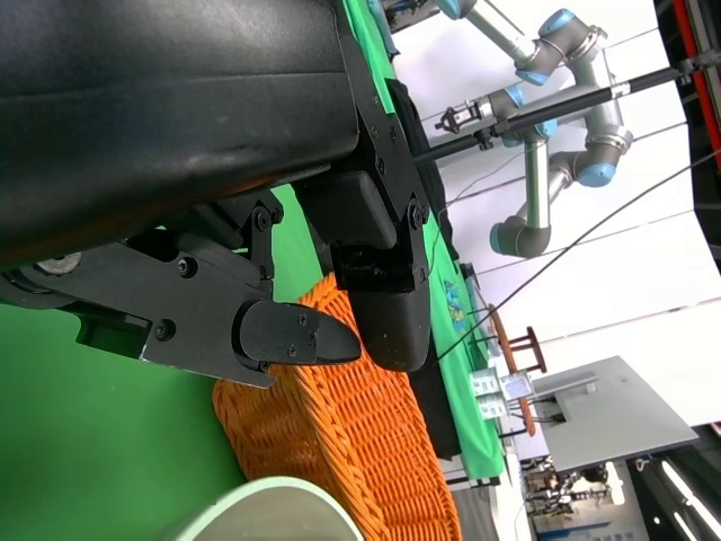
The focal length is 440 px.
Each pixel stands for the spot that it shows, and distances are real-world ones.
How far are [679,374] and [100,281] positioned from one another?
8.223 feet

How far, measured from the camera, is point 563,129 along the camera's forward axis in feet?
5.378

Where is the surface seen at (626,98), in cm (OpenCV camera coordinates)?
(100.6, -67.2, 169.2)

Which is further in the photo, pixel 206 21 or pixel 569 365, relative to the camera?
pixel 569 365

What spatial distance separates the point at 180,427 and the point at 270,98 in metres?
0.228

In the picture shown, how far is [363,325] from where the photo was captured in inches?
6.01

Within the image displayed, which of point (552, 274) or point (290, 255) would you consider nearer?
point (290, 255)

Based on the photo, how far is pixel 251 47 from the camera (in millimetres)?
70

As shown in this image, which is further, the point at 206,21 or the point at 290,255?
the point at 290,255

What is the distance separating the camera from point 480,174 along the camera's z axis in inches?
73.88

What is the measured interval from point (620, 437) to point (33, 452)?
1.367m

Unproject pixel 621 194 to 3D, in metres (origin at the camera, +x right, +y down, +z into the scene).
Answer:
(1.057, -0.322, 1.823)

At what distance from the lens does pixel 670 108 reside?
1.671 meters

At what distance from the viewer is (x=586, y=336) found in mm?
2022

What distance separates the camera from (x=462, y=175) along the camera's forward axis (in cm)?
188.7

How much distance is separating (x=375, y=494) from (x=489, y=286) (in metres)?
1.736

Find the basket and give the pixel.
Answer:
(348, 441)

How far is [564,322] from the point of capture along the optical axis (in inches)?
79.46
